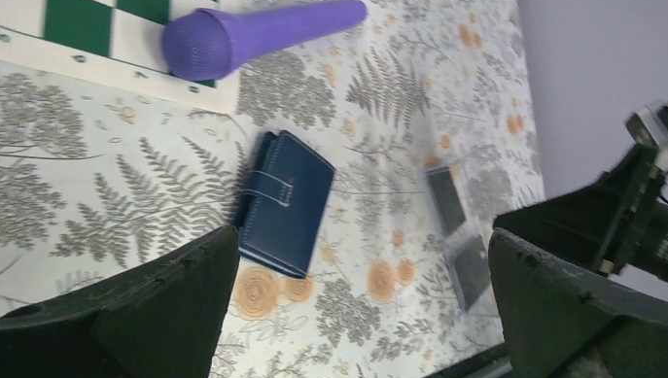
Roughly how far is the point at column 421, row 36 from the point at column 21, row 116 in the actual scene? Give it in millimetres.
Around 459 mm.
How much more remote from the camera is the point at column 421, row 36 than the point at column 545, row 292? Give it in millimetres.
Around 461 mm.
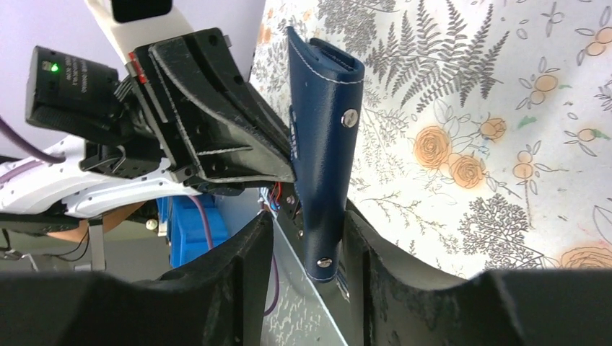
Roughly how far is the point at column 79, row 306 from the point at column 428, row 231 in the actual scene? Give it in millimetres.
Around 296 mm.
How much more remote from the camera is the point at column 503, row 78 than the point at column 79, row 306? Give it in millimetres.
Around 200 mm.
